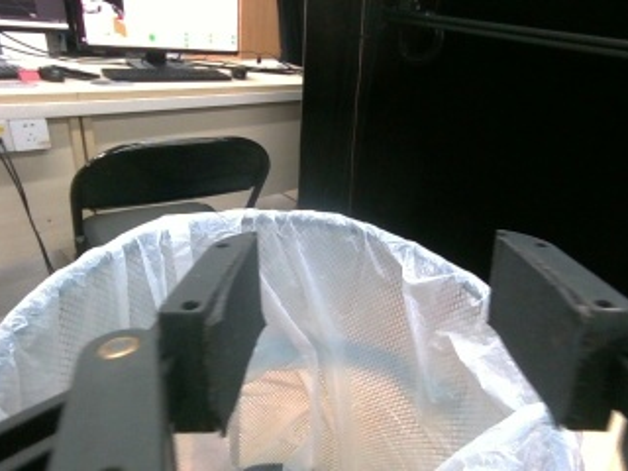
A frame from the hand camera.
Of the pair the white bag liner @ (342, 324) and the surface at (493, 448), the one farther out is the white bag liner @ (342, 324).
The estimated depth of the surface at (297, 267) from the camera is 30.1 centimeters.
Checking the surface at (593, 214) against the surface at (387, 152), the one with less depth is the surface at (593, 214).
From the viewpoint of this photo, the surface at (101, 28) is 151.7 centimeters away.
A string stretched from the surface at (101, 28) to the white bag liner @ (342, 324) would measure 163.0 centimeters.
